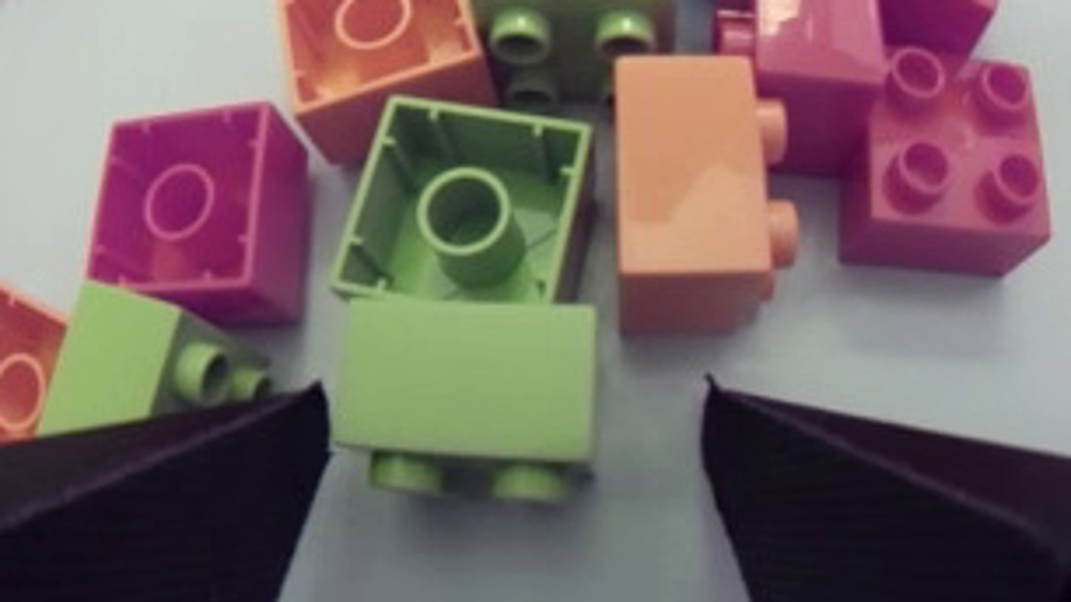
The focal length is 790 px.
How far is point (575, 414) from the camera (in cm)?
9.0
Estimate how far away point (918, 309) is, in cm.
11.8
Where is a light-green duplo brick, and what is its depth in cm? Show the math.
Position in the image: (470, 372)
Edges: (334, 393), (592, 404)
Size in the image = sqrt((592 - 334)**2 + (404 - 393)**2) = 258 px
Physical size ~ 3.1 cm
Depth = focal length * physical size / size in the image = 790 * 3.1 / 258 = 9.5 cm
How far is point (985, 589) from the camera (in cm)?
4.3
